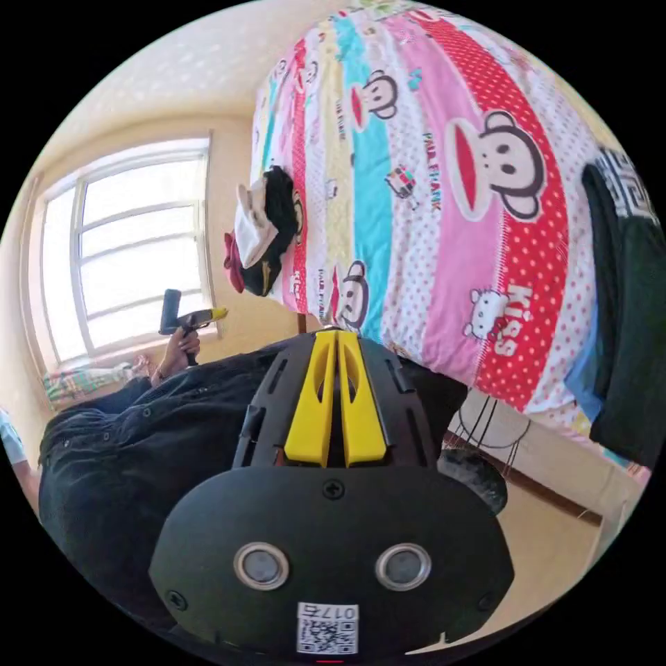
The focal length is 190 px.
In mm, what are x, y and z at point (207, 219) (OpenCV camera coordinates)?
(-1047, -997, 1270)

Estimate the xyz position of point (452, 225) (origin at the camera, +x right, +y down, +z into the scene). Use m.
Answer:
(0.218, -0.199, 0.272)

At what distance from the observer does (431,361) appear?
37.5 cm

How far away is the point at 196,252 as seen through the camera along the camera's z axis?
1507 mm

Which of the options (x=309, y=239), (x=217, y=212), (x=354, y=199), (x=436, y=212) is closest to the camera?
(x=436, y=212)

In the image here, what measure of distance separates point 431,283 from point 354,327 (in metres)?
0.243

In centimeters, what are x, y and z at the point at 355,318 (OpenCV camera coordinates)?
(6.8, -5.2, 51.7)

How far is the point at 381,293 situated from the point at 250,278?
75.1cm

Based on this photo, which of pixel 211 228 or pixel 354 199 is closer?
pixel 354 199

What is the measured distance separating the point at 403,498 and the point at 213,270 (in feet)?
6.230

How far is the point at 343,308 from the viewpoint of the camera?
55.2cm

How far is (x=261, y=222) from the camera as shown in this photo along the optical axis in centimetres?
61.4

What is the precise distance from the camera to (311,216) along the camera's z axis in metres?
0.591

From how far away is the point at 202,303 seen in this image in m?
1.667

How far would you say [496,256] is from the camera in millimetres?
224

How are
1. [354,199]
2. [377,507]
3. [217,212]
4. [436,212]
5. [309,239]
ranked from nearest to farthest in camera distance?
[377,507], [436,212], [354,199], [309,239], [217,212]

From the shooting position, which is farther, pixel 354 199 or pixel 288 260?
pixel 288 260

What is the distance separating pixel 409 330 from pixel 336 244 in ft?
1.067

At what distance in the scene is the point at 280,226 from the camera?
2.238 ft

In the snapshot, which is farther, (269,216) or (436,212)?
(269,216)

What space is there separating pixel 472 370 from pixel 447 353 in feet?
0.191

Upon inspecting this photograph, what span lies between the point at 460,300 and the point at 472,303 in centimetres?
2.1

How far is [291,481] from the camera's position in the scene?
4.6 cm
